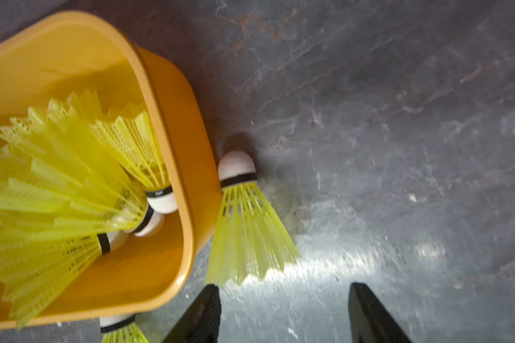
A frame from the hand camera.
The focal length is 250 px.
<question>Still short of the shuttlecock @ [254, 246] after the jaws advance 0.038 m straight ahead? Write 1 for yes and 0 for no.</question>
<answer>1</answer>
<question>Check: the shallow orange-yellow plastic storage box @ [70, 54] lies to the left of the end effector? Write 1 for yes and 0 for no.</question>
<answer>1</answer>
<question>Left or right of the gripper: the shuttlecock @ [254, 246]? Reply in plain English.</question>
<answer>With the gripper as reference, the shuttlecock @ [254, 246] sits to the left.</answer>
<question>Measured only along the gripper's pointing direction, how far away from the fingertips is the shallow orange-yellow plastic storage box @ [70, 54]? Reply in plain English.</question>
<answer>Ignoring sideways offset, the shallow orange-yellow plastic storage box @ [70, 54] is ahead of the fingertips along the gripper's pointing direction by 11.0 cm.</answer>
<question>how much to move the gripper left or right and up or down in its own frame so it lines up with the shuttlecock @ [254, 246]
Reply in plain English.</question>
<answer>To center the shuttlecock @ [254, 246] on the tool axis, the gripper moves 1.8 cm to the left and 2.4 cm down.</answer>
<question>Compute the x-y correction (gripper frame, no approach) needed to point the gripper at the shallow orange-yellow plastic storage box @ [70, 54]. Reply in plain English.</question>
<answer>The in-plane displacement from the gripper axis to the shallow orange-yellow plastic storage box @ [70, 54] amounts to 14.0 cm to the left and 7.1 cm up.</answer>
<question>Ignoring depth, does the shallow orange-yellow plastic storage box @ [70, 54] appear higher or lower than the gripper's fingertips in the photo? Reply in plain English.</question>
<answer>In the photo, the shallow orange-yellow plastic storage box @ [70, 54] appears higher than the gripper's fingertips.</answer>
